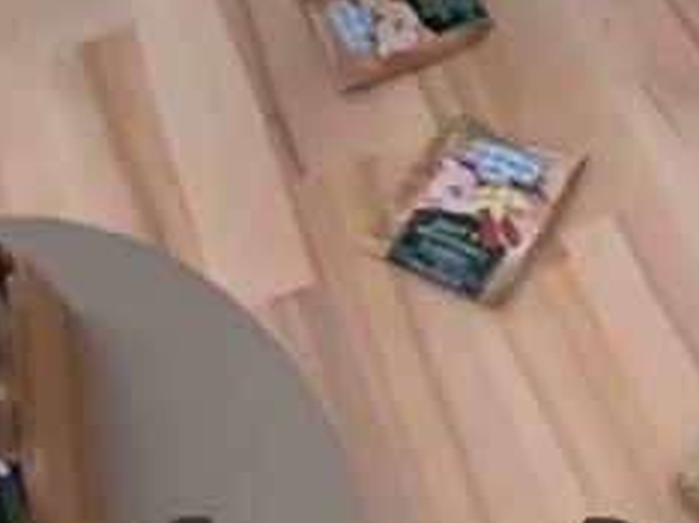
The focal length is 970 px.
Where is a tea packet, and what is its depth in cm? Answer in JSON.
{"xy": [479, 198], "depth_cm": 39.3}
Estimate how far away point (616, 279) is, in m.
0.37
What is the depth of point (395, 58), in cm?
43.2
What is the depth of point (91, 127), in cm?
45.4
